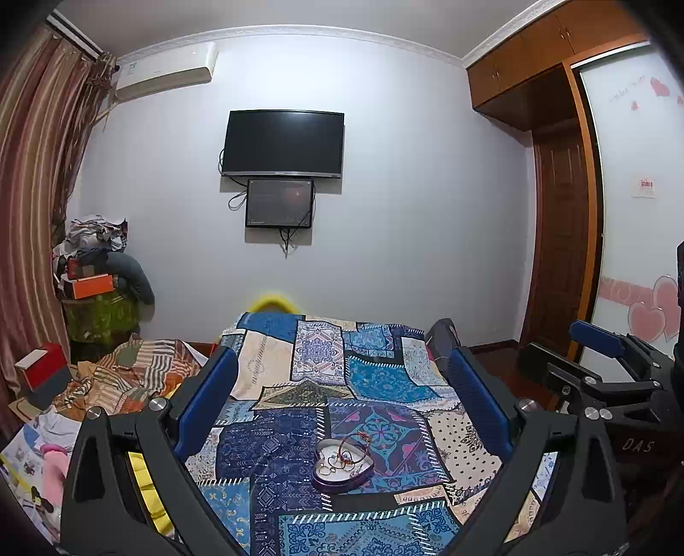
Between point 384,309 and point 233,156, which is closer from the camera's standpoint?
point 233,156

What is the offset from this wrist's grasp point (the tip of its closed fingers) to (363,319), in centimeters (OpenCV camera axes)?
(13.3, 26.0, 163.5)

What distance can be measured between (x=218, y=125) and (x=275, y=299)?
4.015ft

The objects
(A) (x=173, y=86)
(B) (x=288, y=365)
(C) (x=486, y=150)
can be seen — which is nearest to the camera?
(B) (x=288, y=365)

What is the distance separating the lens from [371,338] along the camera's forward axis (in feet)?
3.149

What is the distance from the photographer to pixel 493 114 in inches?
64.02

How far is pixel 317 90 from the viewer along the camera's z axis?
144.6cm

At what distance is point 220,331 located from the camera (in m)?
1.605

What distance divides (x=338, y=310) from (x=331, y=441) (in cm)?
134.3

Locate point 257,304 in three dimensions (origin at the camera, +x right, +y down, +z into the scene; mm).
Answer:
(-551, 183, 1617)

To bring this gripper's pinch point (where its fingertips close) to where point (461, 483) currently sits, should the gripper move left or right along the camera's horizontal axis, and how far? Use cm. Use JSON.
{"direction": "right", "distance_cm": 19.8}

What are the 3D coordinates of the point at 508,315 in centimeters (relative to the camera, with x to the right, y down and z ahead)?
(147.8, 35.6, 201.5)

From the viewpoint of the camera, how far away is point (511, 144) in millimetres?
1757

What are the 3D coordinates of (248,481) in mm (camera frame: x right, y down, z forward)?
(-151, 325, 300)

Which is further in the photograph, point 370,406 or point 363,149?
point 363,149

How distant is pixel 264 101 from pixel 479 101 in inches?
63.59

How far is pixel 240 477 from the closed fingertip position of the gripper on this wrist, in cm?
38.5

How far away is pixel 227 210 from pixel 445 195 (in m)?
1.475

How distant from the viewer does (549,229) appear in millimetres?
1675

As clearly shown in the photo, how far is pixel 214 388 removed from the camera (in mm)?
91

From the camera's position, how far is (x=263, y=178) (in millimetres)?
1430

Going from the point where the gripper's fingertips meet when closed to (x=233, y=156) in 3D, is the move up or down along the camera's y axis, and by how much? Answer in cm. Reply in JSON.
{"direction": "up", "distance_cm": 74.7}

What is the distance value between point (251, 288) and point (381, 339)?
0.978m

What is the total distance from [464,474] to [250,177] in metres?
1.641

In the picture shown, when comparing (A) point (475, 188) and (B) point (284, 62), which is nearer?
(B) point (284, 62)

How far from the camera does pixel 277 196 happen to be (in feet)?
4.770

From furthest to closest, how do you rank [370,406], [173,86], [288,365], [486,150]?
[486,150] → [173,86] → [288,365] → [370,406]
